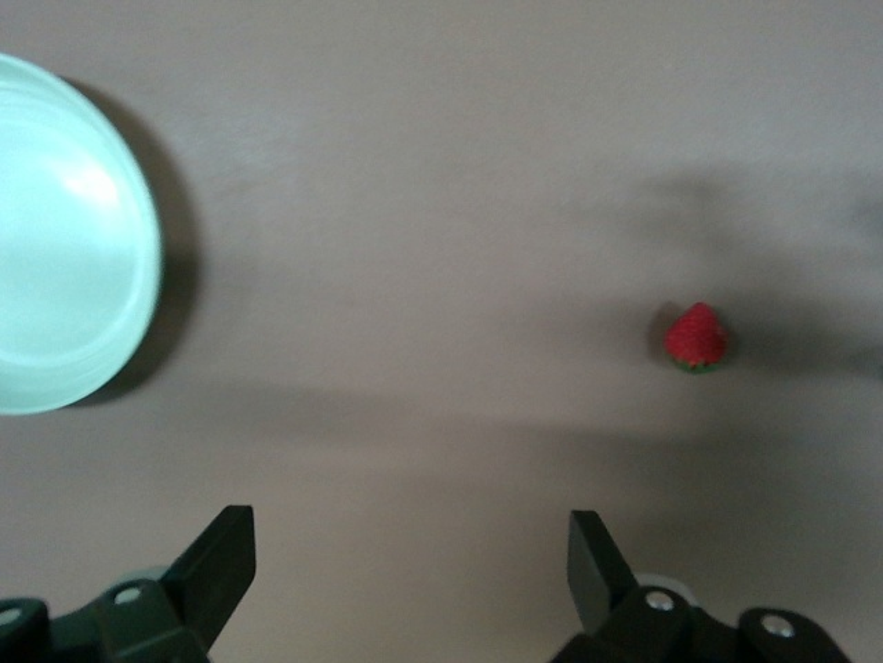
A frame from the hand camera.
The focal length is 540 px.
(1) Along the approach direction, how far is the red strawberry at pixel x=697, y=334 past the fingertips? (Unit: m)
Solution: 0.128 meters.
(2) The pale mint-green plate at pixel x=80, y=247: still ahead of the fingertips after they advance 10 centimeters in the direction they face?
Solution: Yep.
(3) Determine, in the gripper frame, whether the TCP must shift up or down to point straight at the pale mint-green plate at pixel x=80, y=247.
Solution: Up.
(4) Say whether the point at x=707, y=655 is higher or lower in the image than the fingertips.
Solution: Lower.
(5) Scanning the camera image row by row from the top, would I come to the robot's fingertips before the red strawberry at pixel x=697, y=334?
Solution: Nope.
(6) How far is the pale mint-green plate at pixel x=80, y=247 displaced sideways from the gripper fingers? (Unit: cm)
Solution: Left by 20.5 centimeters.
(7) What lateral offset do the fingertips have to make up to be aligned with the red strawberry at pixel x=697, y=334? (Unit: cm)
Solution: Right by 14.6 centimeters.
